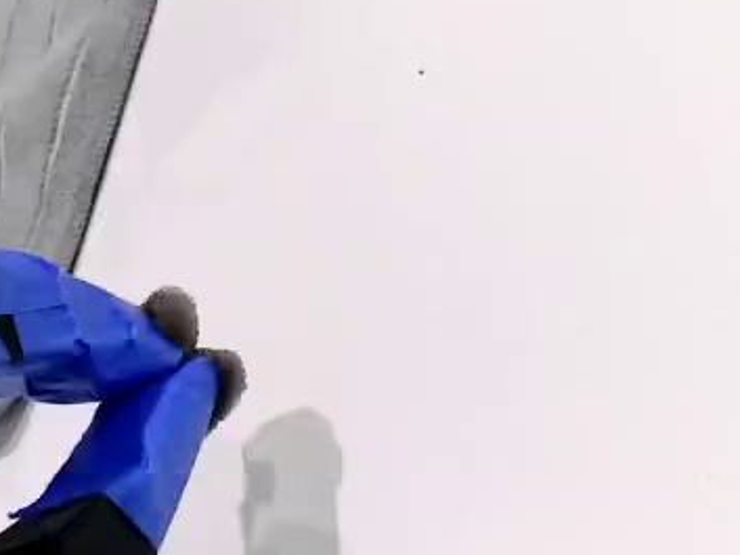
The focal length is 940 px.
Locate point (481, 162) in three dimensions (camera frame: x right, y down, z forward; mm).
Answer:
(18, -18, 153)

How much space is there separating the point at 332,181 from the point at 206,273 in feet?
0.109

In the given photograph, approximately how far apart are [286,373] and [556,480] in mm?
53

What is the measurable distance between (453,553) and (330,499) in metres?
0.024

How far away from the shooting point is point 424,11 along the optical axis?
16.9cm

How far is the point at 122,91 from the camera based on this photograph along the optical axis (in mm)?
218

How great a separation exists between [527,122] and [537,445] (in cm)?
5.0

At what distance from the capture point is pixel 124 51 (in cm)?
22.1

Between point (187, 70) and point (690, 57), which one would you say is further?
point (187, 70)

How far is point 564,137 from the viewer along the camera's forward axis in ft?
0.477

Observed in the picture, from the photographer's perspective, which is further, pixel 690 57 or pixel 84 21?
pixel 84 21

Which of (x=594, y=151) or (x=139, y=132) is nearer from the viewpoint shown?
(x=594, y=151)

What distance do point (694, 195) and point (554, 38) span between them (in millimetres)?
36

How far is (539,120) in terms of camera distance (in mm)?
149

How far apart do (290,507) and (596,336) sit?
0.193 ft

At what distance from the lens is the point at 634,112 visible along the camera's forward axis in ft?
0.459

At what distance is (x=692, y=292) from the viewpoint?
0.128 meters

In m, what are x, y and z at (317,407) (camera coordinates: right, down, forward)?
(-0.009, 0.022, 0.160)

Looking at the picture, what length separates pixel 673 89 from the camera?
137 mm

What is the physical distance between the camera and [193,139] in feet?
0.649

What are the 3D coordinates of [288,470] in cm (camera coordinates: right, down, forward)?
(-1.4, 3.3, 16.0)
